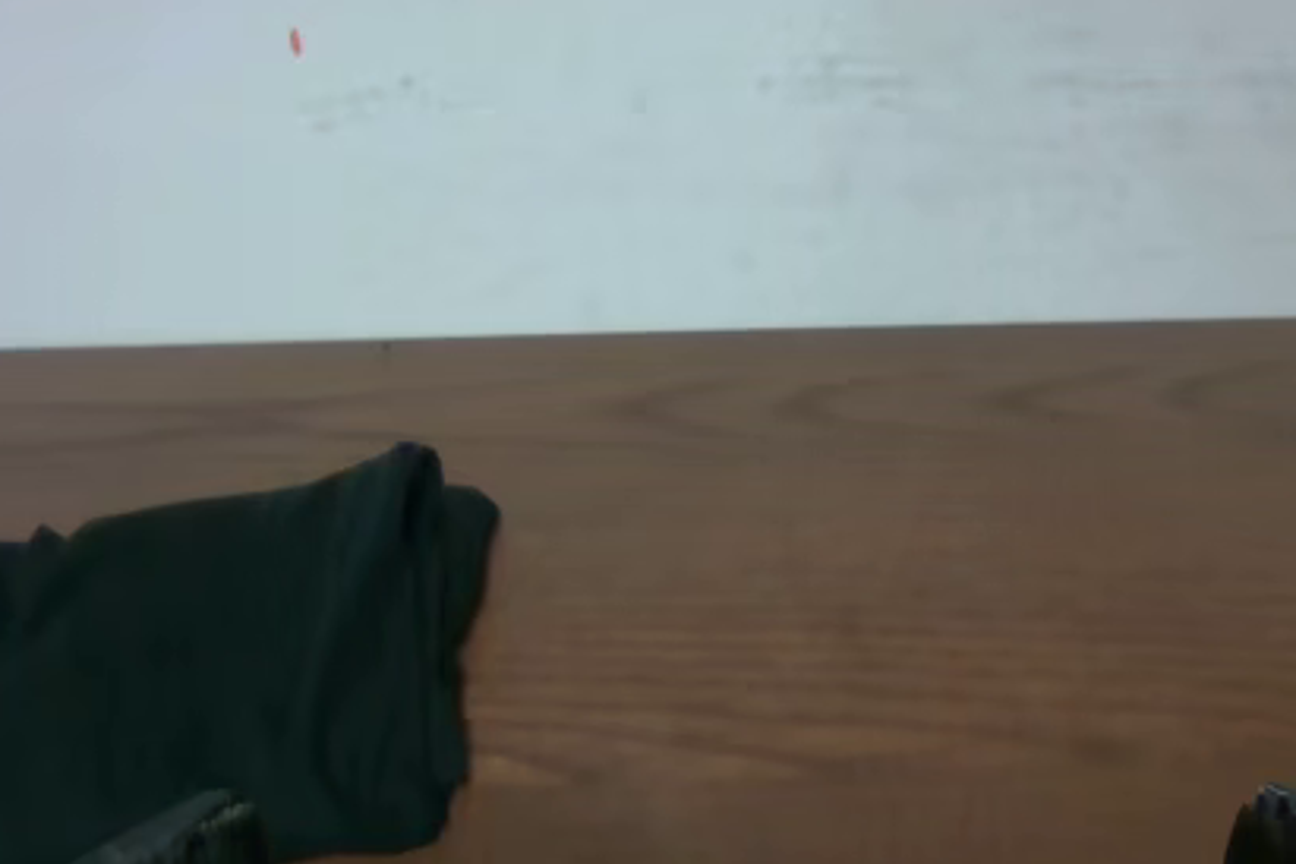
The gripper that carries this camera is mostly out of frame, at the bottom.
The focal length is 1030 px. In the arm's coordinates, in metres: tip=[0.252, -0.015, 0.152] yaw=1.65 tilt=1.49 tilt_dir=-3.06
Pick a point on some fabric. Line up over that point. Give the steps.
Fabric: at (190, 651)
Where the gripper would land: below the picture
Error right in the picture ≈ -0.181 m
Error up in the picture ≈ 0.189 m
Picture right, in the arm's axes = (cos(yaw), sin(yaw)) = (cos(1.65), sin(1.65)) = (-0.079, 0.997)
Picture up, in the arm's axes = (-sin(yaw), cos(yaw)) = (-0.997, -0.079)
Move = error right · picture right + error up · picture up = -0.181 · (-0.079, 0.997) + 0.189 · (-0.997, -0.079) = (-0.174, -0.195) m
New position = tip + move = (0.252, -0.015) + (-0.174, -0.195) = (0.078, -0.210) m
Distance to move = √((-0.174)² + (-0.195)²) = 0.261 m
Lined up before moving (within 0.02 m)? 0.261 ≥ 0.02, so no
